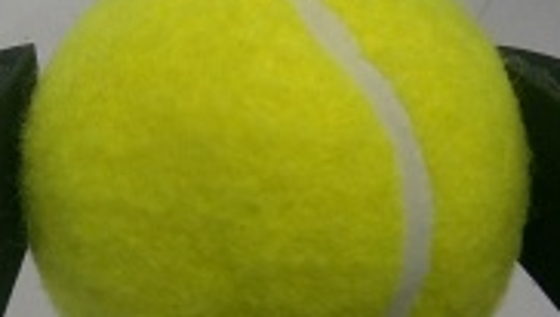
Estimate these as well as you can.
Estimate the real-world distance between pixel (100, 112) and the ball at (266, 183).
I get 2.3 centimeters.
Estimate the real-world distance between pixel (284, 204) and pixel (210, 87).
I get 1.6 centimeters.
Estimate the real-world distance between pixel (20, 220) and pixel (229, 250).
I get 3.7 centimeters.
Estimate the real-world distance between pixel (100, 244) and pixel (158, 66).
I get 2.3 centimeters.
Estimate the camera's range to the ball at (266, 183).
Close to 7.4 centimeters.
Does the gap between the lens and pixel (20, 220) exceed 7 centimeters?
Yes
